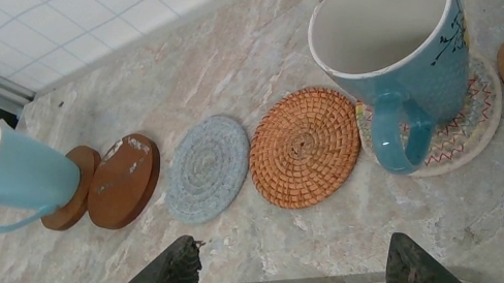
If you stood where the camera is, facing the same way, which way, left or right, would you turn your head to look straight at the teal mug at (x=394, y=46)?
=> right
Someone sharing the camera's viewpoint is told to glance toward the teal mug at (x=394, y=46). With 12 o'clock straight ahead, should they glance nearer 9 o'clock or 3 o'clock?
=> 3 o'clock
Suppose the teal mug at (x=394, y=46) and the pale blue cup at (x=6, y=171) were shifted, keeping their distances from the camera, so it looked straight through both. Which would be in front, the teal mug at (x=394, y=46) or the pale blue cup at (x=6, y=171)?
=> the teal mug
Suppose the image is a map with north at the bottom. Is the teal mug at (x=394, y=46) north of the pale blue cup at (x=6, y=171)?
=> no
